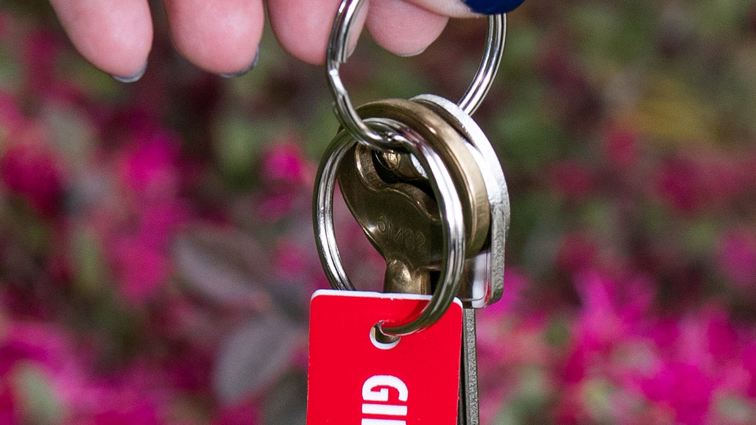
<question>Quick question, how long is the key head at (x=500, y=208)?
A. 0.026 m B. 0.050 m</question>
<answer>A</answer>
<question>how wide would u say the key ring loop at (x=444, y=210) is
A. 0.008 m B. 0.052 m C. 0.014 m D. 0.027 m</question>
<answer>D</answer>
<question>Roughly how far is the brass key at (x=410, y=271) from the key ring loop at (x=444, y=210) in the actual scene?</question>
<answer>0.018 m</answer>
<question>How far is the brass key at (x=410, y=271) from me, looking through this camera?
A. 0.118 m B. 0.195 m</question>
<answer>B</answer>
